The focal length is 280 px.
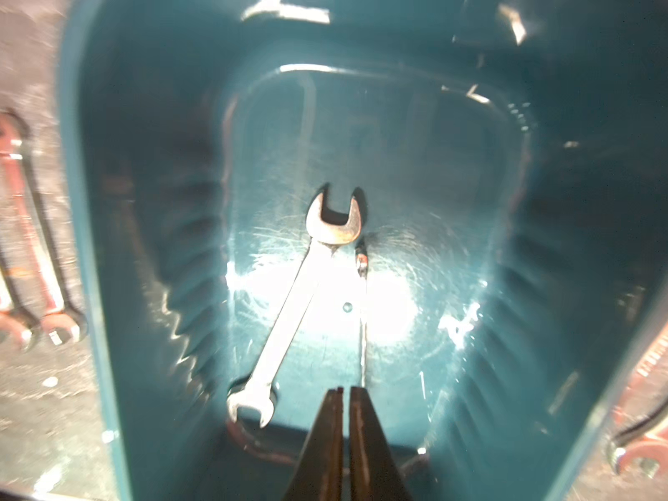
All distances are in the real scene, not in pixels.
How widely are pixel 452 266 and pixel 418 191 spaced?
0.041 meters

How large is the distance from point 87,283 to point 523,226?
6.64 inches

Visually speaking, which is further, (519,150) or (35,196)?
(35,196)

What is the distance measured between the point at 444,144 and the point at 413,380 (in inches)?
4.80

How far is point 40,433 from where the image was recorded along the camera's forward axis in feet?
0.721

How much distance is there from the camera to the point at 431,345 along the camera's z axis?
0.511ft

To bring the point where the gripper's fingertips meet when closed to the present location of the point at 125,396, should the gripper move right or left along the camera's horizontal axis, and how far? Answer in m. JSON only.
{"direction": "left", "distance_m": 0.087}

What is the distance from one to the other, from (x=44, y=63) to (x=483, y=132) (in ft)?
0.667

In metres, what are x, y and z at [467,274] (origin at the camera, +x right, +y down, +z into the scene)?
(0.068, 0.011, 0.142)

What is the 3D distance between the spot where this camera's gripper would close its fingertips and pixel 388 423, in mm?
100

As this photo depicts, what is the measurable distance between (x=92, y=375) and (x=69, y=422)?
52 mm

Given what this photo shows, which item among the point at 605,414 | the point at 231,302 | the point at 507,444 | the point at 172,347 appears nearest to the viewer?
the point at 605,414

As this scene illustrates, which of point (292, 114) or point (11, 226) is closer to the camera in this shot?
point (292, 114)

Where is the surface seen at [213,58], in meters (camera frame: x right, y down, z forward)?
(-0.046, -0.069, 0.109)

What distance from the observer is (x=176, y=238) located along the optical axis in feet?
0.434

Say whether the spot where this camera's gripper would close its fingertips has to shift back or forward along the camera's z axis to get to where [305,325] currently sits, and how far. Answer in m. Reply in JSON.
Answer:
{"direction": "forward", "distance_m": 0.065}

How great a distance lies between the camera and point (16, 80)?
138mm

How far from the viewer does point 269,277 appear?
0.154 meters

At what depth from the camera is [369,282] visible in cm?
14.8

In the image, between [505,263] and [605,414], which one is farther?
[505,263]

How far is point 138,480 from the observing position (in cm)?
12.9

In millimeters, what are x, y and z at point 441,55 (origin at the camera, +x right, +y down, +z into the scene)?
(44, -74, 112)

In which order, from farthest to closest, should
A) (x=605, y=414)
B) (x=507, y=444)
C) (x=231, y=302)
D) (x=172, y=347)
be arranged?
(x=231, y=302)
(x=172, y=347)
(x=507, y=444)
(x=605, y=414)

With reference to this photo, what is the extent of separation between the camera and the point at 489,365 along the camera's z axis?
0.131 metres

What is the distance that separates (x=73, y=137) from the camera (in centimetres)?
8.2

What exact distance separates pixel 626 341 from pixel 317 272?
0.117 meters

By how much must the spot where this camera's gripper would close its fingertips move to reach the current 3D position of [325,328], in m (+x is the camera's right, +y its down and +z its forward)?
(-0.008, -0.008, 0.065)
